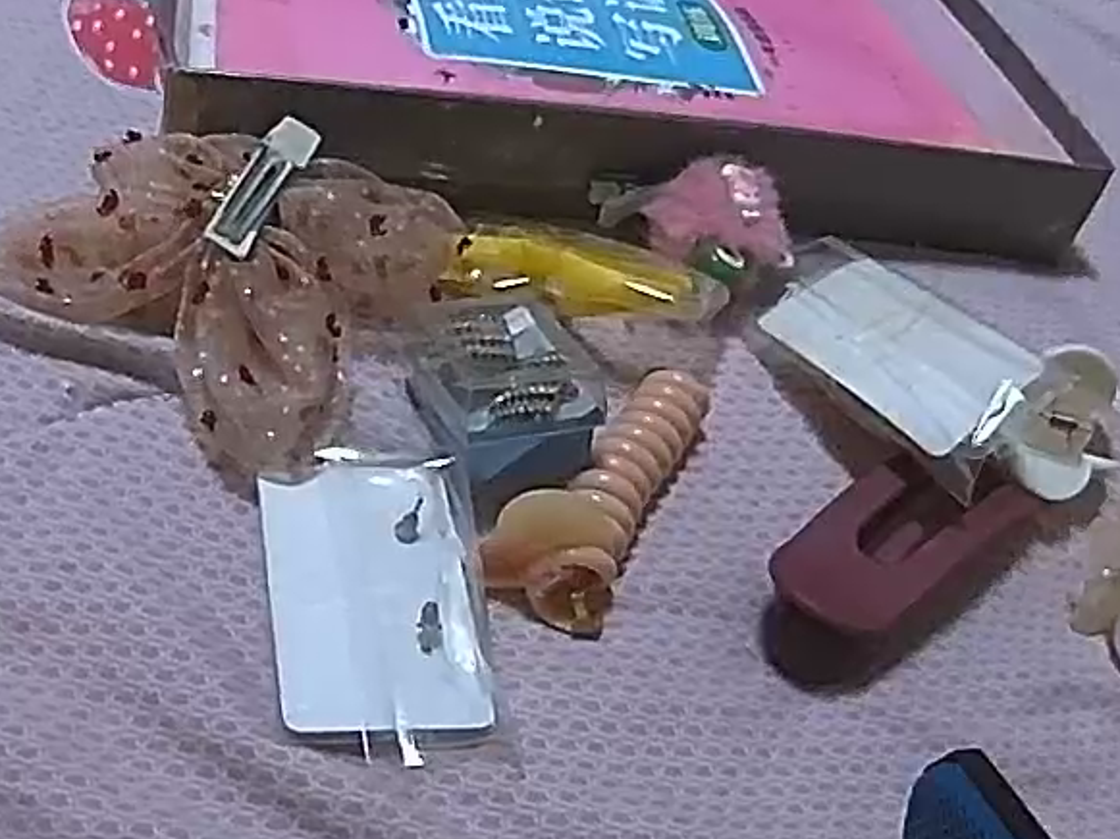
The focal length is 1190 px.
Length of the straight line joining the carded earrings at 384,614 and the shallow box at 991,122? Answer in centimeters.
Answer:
about 32.6 cm
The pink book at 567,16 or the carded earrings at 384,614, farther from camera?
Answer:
the pink book
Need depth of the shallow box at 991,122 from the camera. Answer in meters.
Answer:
about 0.404 m
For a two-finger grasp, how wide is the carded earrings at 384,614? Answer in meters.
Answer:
about 0.042 m
